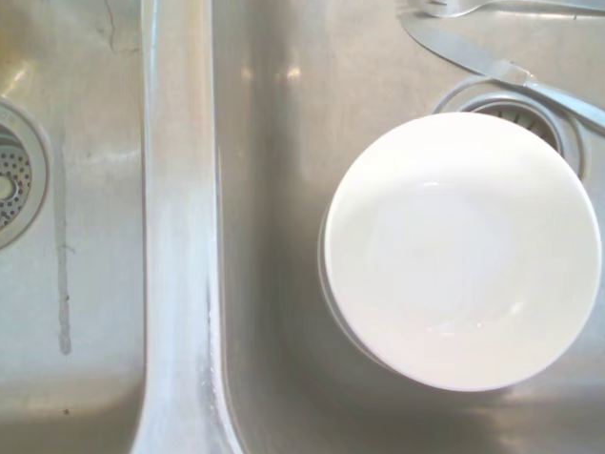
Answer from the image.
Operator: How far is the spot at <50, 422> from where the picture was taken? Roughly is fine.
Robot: roughly 403 mm
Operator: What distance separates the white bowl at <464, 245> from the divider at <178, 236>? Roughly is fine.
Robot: roughly 179 mm
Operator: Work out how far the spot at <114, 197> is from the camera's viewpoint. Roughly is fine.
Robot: roughly 414 mm
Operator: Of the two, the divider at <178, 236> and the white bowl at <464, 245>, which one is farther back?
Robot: the white bowl
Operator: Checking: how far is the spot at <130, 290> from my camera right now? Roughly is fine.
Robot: roughly 410 mm
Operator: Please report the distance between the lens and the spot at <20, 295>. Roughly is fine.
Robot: roughly 411 mm
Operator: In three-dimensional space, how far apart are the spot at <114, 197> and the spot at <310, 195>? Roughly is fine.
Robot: roughly 140 mm
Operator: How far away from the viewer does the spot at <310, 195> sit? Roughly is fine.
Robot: roughly 412 mm
